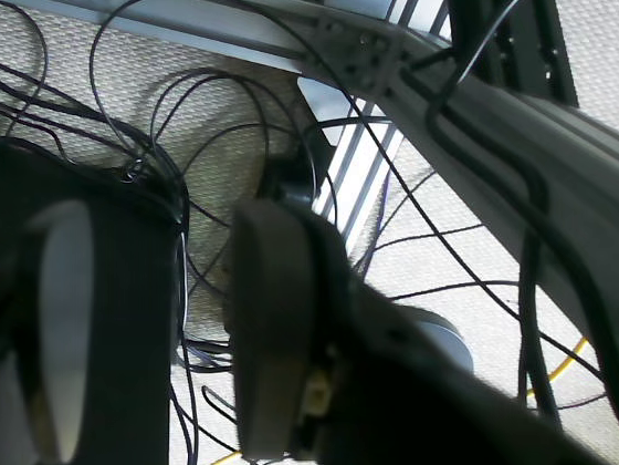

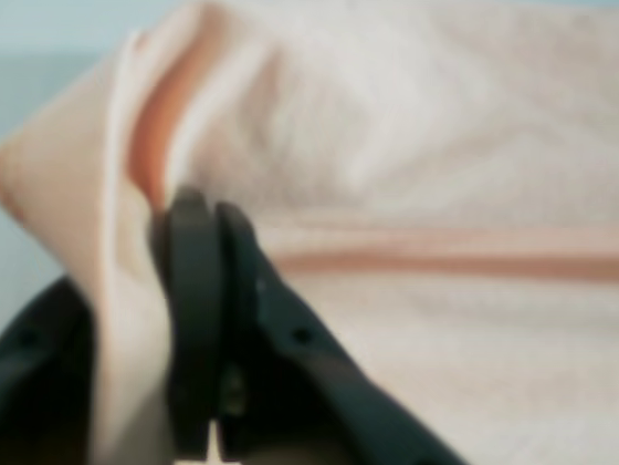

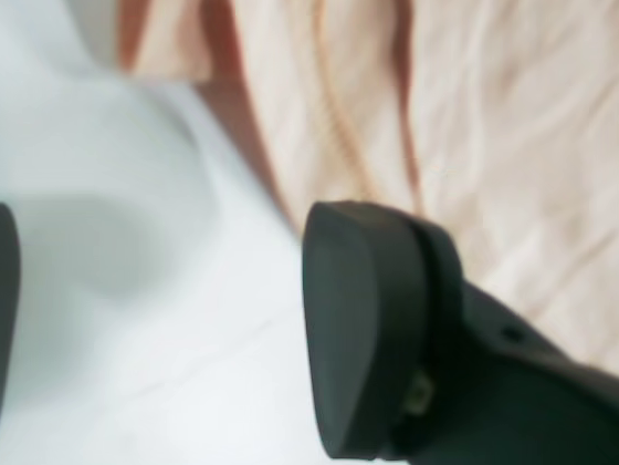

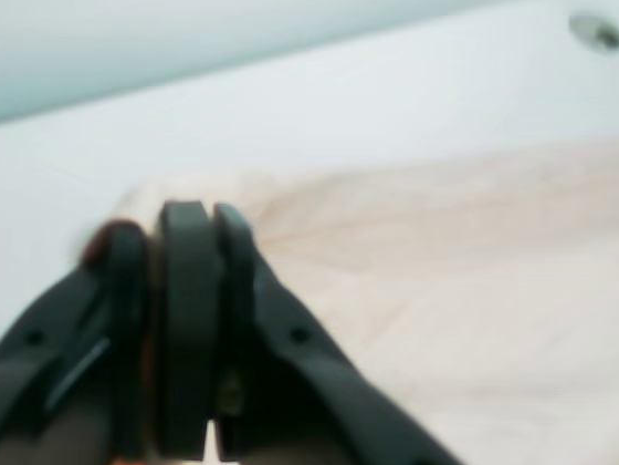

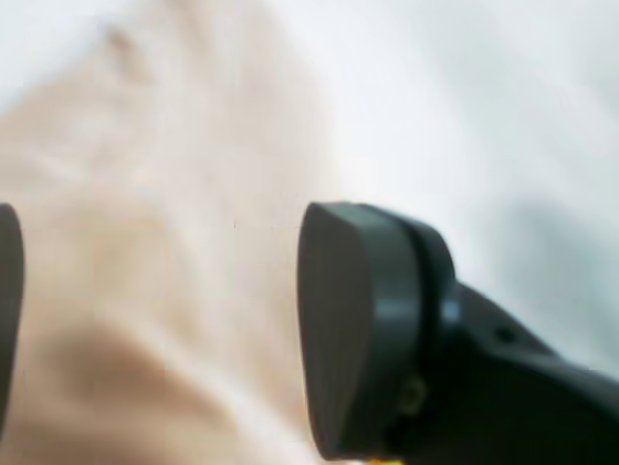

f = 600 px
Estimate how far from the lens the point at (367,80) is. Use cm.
I'd estimate 25.8 centimetres.
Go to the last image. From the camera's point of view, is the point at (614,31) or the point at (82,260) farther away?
The point at (614,31), it's more distant.
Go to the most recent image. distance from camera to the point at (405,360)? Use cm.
Close to 8.4 centimetres.
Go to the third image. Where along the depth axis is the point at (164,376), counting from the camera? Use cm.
I'd say 12.3 centimetres.
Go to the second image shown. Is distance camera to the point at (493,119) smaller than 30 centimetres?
yes
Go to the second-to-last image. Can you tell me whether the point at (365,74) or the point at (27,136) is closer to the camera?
Looks like the point at (27,136).
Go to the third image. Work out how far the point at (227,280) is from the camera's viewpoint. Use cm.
I'd say 13.0 centimetres.
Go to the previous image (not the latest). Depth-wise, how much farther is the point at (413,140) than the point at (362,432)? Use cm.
Looks like 53.3 centimetres.
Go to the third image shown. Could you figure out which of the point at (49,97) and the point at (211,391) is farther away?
The point at (211,391) is more distant.
